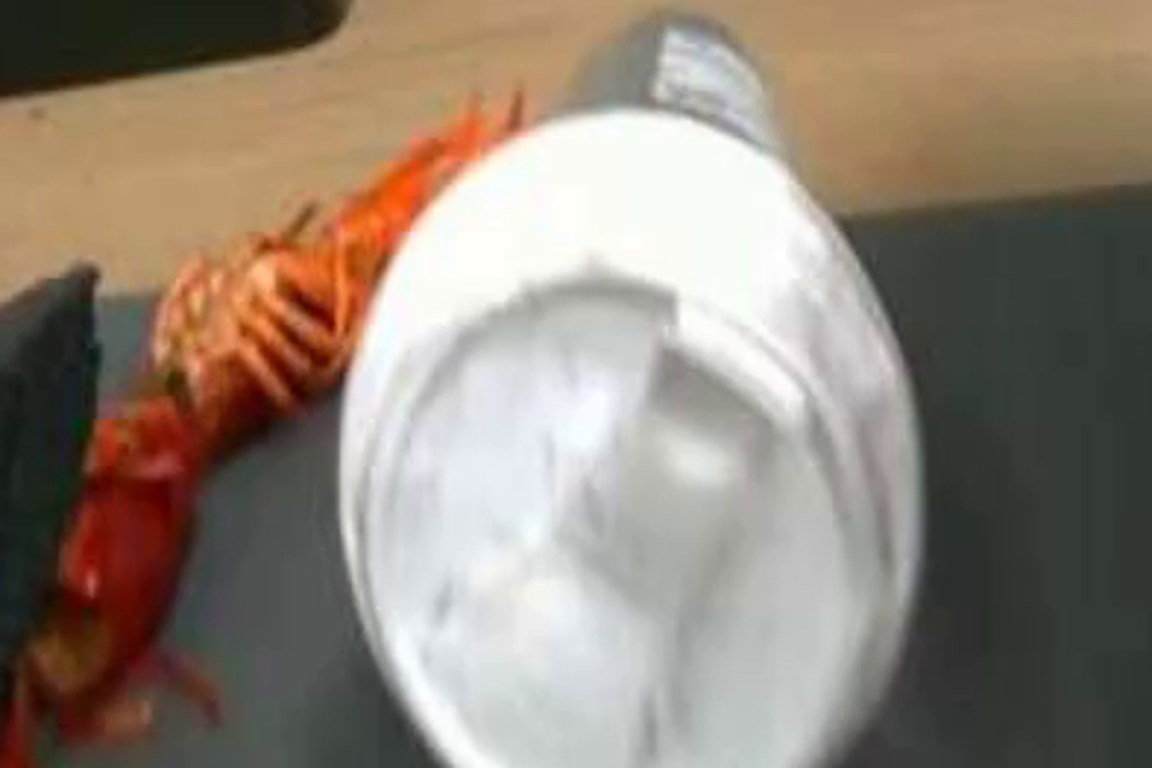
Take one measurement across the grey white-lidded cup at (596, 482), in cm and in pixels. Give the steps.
Physical span ≈ 8.7 cm
Opposite edges: (352, 612), (891, 327)
Span in pixels = √((891 − 352)² + (612 − 327)²) = 610 px
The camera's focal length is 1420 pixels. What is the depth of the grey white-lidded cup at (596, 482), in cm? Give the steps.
Depth = focal length × physical span / span in pixels = 1420 × 8.7 / 610 = 20.3 cm
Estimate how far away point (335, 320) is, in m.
0.343
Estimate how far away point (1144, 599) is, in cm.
25.6
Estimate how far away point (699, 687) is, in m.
0.209
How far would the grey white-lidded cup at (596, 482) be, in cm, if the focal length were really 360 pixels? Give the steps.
Depth = focal length × physical span / span in pixels = 360 × 8.7 / 610 = 5.1 cm
